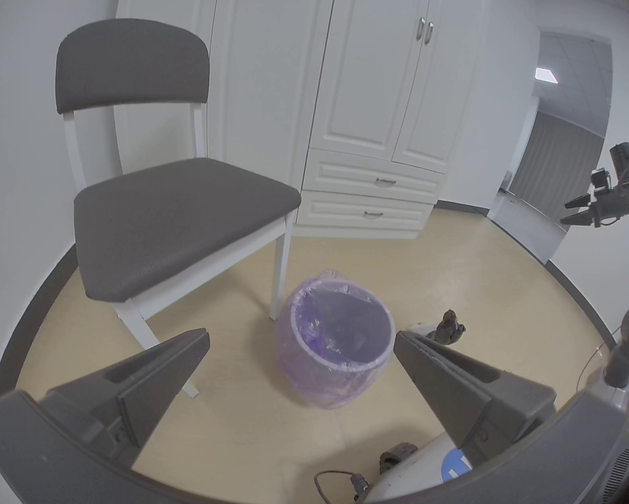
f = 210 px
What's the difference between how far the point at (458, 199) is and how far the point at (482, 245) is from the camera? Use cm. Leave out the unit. 39.6
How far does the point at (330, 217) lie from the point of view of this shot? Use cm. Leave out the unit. 100.6
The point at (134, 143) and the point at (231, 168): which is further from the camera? point at (134, 143)
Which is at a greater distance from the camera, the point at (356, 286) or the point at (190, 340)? point at (356, 286)
